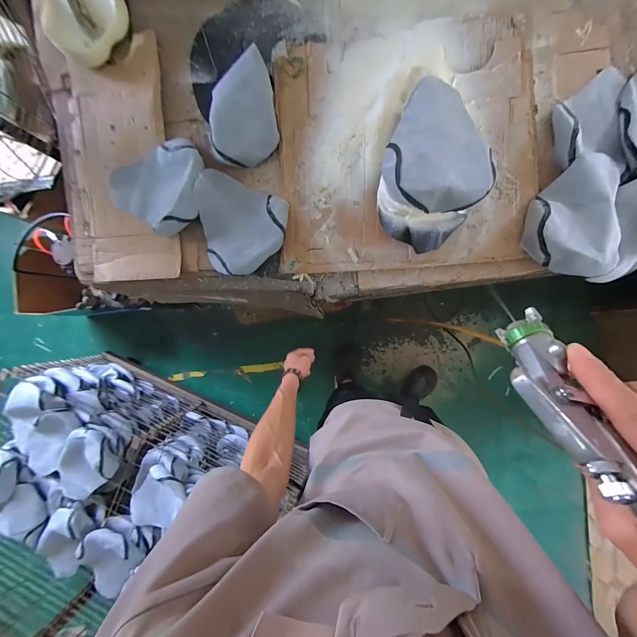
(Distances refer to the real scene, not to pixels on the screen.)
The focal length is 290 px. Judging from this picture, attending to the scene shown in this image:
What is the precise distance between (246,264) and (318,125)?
38.6 cm

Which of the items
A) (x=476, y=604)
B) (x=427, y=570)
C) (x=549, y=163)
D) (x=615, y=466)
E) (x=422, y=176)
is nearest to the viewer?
(x=615, y=466)

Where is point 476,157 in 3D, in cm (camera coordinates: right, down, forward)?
(28.7, -29.2, 51.7)

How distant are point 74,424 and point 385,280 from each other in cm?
132.1

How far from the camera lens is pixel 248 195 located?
2.349 ft

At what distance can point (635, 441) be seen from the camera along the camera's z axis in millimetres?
156

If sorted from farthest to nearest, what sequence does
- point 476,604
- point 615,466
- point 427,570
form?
point 427,570 → point 476,604 → point 615,466

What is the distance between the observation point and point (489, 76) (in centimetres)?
65.0

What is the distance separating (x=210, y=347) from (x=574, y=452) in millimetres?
1705

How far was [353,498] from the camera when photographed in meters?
0.297

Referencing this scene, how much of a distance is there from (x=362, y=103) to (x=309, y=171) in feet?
0.654

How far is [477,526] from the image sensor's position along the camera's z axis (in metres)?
0.317

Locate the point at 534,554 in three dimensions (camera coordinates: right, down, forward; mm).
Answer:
(219, 240, 290)

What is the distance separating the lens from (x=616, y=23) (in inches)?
26.53

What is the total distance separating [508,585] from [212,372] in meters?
1.558

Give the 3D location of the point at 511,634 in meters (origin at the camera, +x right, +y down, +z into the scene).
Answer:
(0.142, 0.233, 0.210)

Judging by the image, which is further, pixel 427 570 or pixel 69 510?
pixel 69 510

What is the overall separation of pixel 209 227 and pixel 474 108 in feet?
2.238

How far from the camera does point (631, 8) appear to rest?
0.670 meters

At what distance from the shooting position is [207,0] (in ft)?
2.344

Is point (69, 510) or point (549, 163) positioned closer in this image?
point (549, 163)

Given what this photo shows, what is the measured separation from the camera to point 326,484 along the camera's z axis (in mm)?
428
